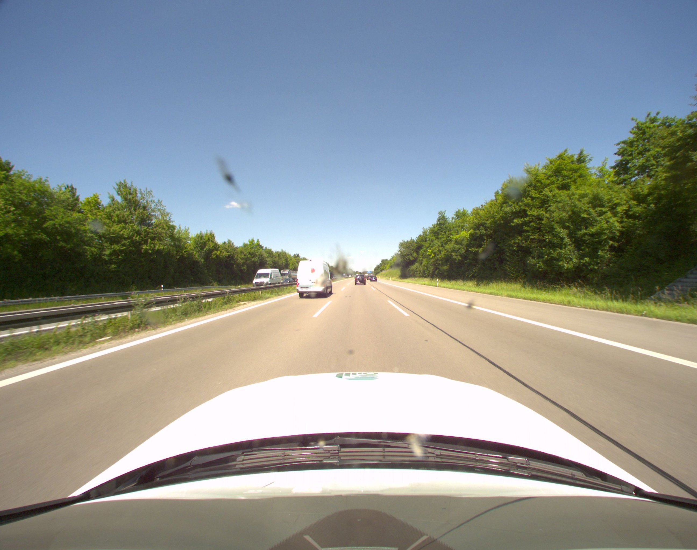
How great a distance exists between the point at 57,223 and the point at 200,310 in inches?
921

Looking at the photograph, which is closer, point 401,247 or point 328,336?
point 328,336

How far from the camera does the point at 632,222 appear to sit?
42.7ft

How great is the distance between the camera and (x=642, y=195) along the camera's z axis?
13775 mm

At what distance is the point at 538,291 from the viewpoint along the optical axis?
17.8m

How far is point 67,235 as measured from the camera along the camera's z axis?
81.1ft

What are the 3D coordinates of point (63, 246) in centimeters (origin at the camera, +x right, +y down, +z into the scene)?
(-2662, -246, 2391)

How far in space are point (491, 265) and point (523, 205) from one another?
757 cm

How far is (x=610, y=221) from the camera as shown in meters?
14.0

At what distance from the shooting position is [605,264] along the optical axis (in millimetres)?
14847

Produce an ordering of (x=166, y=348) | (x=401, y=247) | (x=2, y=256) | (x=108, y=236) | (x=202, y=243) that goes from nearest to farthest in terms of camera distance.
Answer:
(x=166, y=348), (x=2, y=256), (x=108, y=236), (x=202, y=243), (x=401, y=247)

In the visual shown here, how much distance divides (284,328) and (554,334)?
7178 mm

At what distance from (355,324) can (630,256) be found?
15836 mm

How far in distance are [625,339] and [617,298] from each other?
30.2ft

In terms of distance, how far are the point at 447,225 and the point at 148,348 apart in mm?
40333

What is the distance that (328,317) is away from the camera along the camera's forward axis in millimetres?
9577

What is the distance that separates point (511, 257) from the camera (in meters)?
23.1

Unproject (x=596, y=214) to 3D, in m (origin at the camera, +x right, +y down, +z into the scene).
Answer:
(13.73, -3.28, 14.74)

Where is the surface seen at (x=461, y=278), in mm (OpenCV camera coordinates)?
(14233, 653, 34412)

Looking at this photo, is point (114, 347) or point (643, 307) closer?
point (114, 347)

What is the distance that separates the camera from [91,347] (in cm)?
593

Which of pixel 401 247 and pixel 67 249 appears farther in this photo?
pixel 401 247

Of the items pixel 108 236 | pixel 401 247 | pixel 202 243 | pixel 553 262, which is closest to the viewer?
pixel 553 262
